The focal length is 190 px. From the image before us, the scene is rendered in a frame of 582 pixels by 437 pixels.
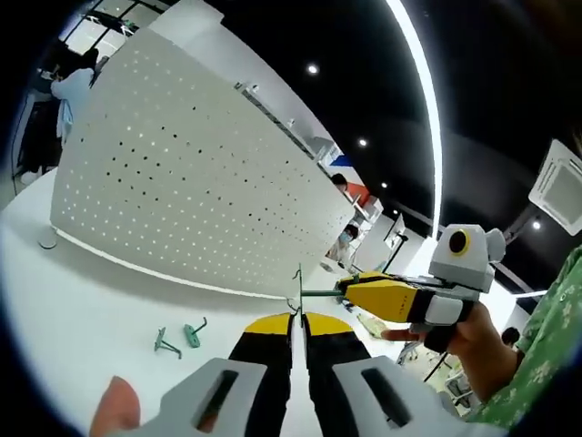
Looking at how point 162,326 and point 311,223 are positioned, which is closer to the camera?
point 162,326

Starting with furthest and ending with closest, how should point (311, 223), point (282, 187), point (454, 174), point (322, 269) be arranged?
point (454, 174), point (322, 269), point (311, 223), point (282, 187)

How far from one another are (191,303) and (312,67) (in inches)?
106.50

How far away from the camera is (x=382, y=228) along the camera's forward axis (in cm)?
536.7

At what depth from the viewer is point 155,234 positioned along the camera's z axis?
0.908 ft

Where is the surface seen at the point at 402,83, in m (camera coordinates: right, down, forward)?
(1.312, -1.724, 1.624)

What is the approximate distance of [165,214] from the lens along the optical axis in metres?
0.277

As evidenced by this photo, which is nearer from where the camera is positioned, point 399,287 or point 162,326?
point 399,287

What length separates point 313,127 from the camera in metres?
3.183

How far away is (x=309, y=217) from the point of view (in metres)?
0.487

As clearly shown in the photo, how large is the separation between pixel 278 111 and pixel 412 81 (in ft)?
6.648

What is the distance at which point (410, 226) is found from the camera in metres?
5.111

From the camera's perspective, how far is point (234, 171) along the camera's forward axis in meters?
0.319

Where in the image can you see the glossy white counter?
[82, 310]

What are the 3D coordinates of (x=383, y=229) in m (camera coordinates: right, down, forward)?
(2.616, 0.191, 5.351)

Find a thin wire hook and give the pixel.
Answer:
[300,293]

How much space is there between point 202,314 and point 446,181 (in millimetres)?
3875

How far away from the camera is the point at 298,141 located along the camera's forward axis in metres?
2.626

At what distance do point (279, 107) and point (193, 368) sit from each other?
3.183 metres
